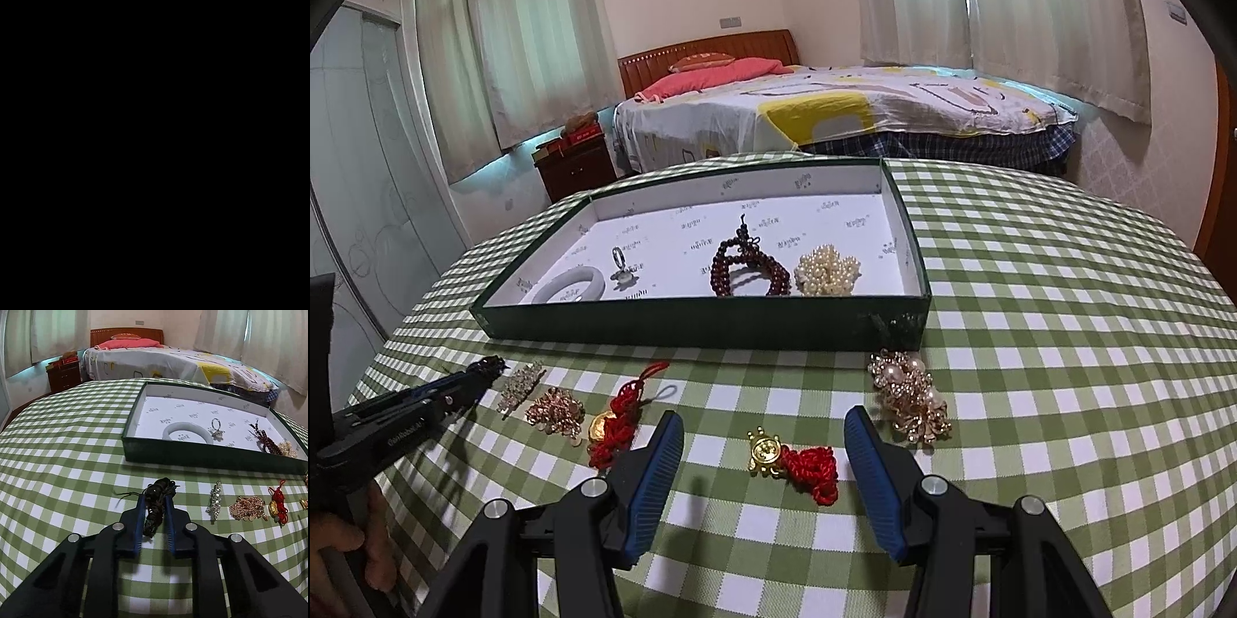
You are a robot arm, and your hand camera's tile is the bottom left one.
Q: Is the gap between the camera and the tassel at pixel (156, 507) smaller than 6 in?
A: yes
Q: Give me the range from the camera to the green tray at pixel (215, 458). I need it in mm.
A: 151
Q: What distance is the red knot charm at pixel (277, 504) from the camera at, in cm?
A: 12.2
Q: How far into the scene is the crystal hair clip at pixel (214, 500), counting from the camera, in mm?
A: 135
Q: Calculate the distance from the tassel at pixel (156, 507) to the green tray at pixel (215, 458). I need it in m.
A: 0.086
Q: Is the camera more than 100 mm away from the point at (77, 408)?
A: yes
